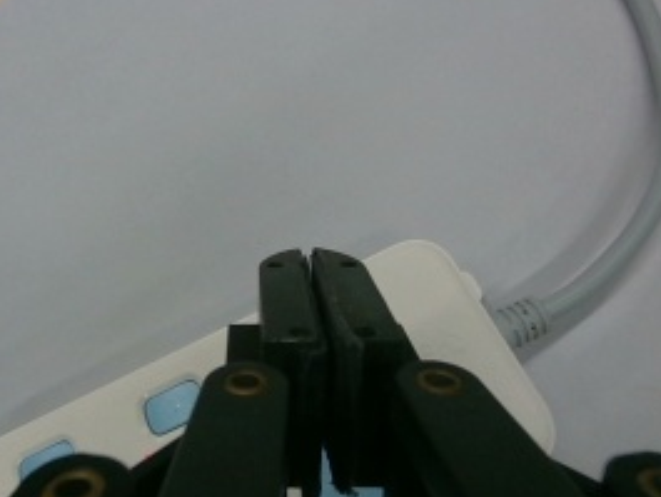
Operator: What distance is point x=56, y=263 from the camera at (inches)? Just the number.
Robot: 8.1
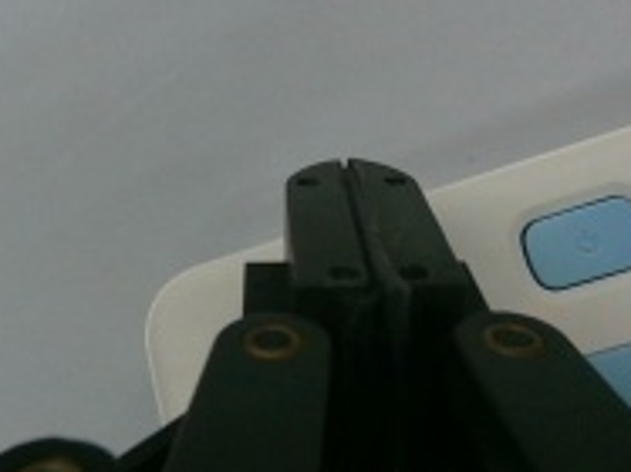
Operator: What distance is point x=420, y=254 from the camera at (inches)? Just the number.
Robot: 3.3
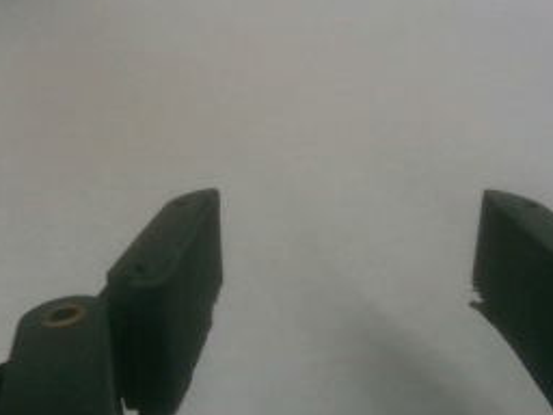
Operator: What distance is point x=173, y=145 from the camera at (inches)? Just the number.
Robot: 8.0
